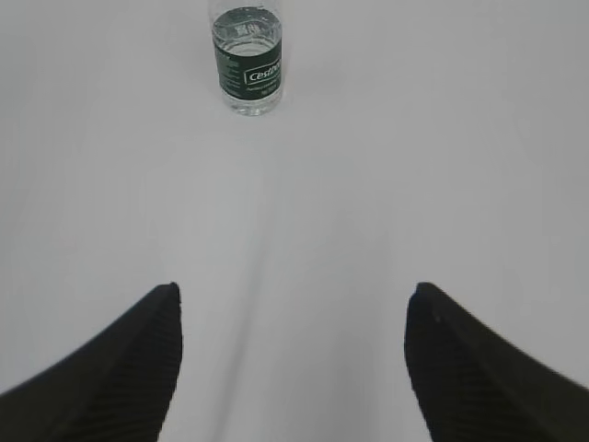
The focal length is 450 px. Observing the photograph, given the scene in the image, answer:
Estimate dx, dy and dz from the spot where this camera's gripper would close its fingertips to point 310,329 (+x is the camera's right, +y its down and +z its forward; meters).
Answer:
(0.012, 0.070, 0.226)

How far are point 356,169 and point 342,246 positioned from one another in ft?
0.262

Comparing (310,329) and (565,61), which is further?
(565,61)

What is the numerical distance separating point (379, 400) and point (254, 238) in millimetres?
158

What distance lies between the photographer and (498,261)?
0.381 metres

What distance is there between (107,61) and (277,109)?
7.33 inches

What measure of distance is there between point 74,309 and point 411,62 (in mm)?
404

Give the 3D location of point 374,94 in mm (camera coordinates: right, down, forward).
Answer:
(80, -114, 468)

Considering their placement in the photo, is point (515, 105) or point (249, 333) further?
point (515, 105)

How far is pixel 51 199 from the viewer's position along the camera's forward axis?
393mm

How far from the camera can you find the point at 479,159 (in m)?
0.432

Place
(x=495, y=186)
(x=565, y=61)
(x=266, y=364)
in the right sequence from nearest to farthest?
(x=266, y=364), (x=495, y=186), (x=565, y=61)

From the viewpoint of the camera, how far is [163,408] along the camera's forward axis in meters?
0.103

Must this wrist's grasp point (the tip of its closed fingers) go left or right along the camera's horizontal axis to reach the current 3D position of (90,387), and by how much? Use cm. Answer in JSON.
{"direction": "left", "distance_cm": 3.1}

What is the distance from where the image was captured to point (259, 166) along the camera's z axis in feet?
1.374

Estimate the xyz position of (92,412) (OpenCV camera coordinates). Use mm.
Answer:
(-30, 31, 67)

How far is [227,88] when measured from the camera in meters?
0.421

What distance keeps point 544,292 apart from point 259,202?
0.809 ft

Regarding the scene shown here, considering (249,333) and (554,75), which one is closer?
(249,333)

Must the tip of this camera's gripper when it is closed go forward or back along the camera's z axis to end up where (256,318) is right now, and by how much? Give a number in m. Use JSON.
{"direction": "forward", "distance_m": 0.228}

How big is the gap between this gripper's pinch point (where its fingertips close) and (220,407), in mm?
234

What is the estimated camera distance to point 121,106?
0.446 meters

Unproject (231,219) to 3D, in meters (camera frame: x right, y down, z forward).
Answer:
(-0.056, 0.013, 0.391)

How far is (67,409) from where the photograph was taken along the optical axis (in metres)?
0.065

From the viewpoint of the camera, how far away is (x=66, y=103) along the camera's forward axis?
0.443 metres

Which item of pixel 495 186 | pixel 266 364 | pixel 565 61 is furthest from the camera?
pixel 565 61

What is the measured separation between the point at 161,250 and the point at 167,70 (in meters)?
0.204
